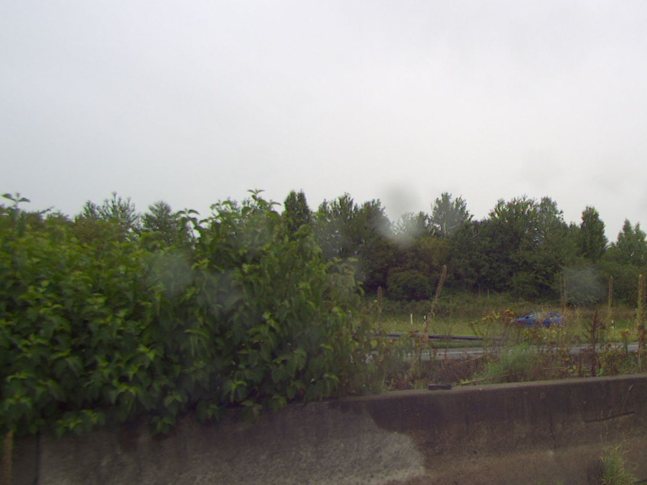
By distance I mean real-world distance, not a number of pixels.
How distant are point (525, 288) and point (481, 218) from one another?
874cm

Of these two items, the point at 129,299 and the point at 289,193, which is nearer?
the point at 129,299

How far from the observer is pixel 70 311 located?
3.12 meters

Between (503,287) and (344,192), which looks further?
(344,192)

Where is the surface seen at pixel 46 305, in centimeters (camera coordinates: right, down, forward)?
(-131, 30, 300)

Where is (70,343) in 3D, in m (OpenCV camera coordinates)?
(-1.29, 0.51, 3.20)

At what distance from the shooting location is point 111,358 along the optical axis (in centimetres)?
303

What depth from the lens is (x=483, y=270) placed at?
183 ft

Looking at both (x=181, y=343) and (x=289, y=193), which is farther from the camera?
(x=289, y=193)

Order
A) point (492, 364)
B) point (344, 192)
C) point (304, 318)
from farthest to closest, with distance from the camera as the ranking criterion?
point (344, 192)
point (492, 364)
point (304, 318)

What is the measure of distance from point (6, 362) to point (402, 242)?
5558 cm

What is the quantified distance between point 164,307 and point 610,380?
3339 millimetres

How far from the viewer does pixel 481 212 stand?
197ft

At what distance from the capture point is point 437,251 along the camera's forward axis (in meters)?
57.9

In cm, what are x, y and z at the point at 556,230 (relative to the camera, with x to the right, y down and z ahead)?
(2453, -136, 5763)

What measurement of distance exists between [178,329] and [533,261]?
54.1m

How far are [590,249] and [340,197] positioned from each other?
86.4ft

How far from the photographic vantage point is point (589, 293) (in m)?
51.1

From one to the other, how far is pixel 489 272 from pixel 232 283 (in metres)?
55.0

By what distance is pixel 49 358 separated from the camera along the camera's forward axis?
2.96m

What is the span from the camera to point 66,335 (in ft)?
10.2

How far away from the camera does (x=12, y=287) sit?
10.4 feet

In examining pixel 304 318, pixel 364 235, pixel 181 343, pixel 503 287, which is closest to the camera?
pixel 181 343
